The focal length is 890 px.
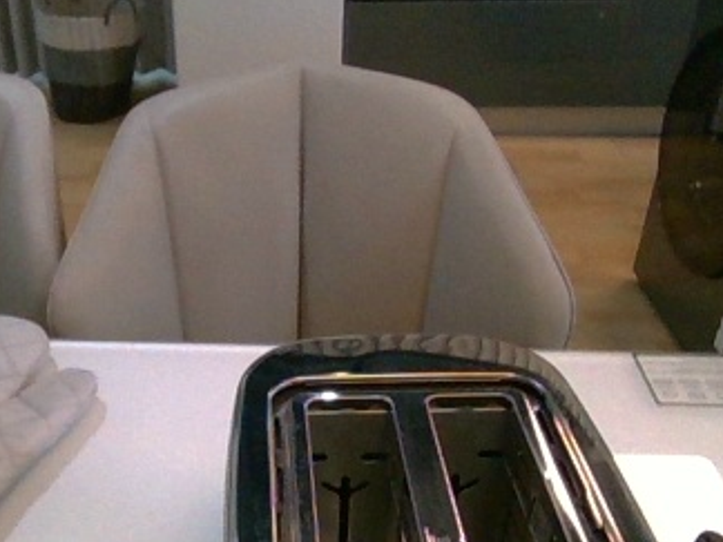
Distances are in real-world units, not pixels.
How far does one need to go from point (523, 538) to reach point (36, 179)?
662 mm

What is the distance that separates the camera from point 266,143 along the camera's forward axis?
0.902 m

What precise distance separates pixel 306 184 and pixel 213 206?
0.322ft

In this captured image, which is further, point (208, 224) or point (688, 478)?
point (208, 224)

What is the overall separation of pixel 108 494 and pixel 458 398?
1.005 ft

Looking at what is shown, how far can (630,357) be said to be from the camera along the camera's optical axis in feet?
2.618

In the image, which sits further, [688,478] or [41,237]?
[41,237]

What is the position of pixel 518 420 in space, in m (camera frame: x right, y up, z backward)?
(0.068, -0.066, -0.399)

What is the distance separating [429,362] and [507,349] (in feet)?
0.139

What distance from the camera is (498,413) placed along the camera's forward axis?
40.5 centimetres

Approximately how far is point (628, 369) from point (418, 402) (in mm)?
431

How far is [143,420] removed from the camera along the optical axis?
0.672 metres

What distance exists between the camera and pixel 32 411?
0.627 m

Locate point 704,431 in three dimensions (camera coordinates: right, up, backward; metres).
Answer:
(0.260, -0.125, -0.710)

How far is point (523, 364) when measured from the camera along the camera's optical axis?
0.420m

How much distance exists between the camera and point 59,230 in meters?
0.871

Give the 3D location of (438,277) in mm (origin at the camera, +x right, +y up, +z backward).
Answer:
(76, -8, -934)

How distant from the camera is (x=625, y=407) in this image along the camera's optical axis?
2.393 feet

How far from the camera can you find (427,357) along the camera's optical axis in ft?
1.374

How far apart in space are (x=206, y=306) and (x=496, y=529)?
53.1 cm
